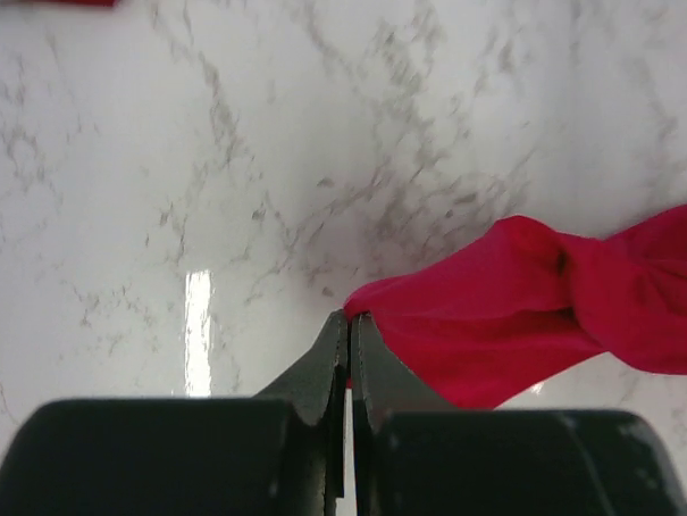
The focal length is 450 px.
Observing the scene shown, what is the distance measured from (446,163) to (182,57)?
0.778ft

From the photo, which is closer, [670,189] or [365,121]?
[365,121]

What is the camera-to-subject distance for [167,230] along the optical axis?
35.5 centimetres

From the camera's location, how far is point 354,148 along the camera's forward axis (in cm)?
38.2

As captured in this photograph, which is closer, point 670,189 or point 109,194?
point 109,194

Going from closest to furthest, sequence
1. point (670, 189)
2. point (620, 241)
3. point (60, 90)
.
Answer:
point (60, 90) → point (620, 241) → point (670, 189)

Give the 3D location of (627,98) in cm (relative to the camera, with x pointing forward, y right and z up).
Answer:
(42.9, 28.0, 15.8)

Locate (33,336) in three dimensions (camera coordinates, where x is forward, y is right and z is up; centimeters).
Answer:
(33.7, -23.4, -5.9)

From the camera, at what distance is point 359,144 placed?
383mm

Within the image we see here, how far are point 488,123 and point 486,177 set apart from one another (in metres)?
0.050

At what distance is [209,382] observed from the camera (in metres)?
0.358

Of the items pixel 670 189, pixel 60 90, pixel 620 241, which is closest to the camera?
pixel 60 90

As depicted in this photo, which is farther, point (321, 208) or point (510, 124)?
point (510, 124)

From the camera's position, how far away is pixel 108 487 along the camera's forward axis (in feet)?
0.101

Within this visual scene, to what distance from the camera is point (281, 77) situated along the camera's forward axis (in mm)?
373

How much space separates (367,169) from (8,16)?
0.966 feet

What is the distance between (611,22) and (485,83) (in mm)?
153

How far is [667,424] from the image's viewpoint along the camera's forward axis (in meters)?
0.431

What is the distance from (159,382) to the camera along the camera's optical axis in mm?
352

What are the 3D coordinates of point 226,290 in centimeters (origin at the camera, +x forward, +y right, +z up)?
(36.2, -9.4, -2.6)

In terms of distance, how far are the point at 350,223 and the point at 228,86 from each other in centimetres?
14.9

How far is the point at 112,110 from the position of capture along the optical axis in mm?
350

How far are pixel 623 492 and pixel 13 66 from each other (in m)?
0.439
